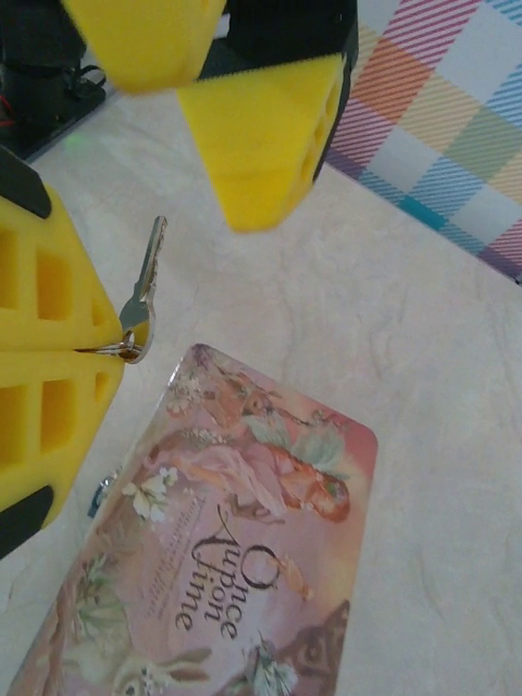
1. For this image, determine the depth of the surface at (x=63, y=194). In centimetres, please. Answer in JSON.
{"value_cm": 47.0}
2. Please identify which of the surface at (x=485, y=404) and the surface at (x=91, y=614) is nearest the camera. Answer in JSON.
{"value": "surface at (x=91, y=614)"}
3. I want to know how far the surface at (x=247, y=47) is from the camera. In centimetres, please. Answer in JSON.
{"value_cm": 14.5}
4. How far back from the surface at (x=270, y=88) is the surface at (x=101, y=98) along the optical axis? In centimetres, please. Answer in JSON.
{"value_cm": 41.0}
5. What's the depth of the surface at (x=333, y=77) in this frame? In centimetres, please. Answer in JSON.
{"value_cm": 13.6}
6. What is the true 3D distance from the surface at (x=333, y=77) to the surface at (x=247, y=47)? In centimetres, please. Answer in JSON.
{"value_cm": 3.3}
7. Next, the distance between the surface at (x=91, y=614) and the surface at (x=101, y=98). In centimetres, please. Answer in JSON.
{"value_cm": 57.6}
